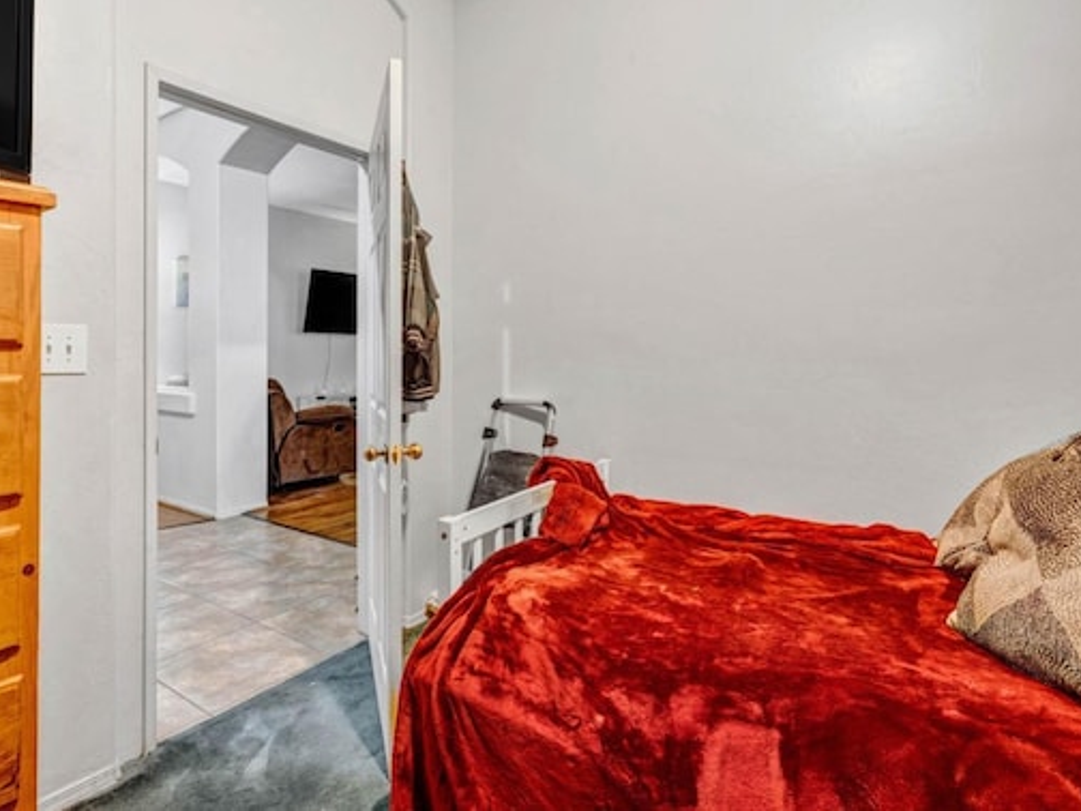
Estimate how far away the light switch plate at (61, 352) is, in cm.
166.7
